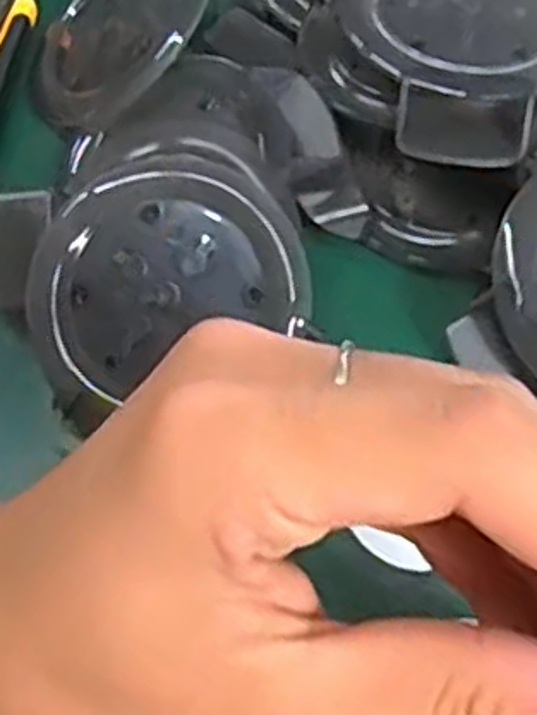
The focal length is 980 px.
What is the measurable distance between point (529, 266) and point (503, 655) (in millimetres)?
178

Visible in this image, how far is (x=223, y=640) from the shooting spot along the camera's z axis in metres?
0.17

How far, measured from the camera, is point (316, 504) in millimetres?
154

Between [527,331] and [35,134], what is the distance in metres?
0.20

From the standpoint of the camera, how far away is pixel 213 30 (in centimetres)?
39.0

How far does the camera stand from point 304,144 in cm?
34.4

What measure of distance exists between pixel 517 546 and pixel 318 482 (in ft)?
0.10

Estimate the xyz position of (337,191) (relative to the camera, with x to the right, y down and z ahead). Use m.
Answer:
(0.024, -0.060, 0.350)

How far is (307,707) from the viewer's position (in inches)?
6.90

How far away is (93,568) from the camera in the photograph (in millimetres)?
174

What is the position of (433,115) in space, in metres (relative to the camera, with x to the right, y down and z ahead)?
(0.057, -0.084, 0.337)

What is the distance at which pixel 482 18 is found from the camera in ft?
1.14

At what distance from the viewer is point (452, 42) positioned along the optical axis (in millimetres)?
343

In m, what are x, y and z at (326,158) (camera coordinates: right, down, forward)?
(0.021, -0.071, 0.348)

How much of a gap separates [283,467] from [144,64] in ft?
0.75

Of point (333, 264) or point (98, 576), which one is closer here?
point (98, 576)

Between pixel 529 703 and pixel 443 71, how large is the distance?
223mm

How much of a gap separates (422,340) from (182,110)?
0.390ft

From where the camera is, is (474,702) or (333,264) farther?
(333,264)

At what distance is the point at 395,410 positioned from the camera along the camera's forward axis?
151 millimetres
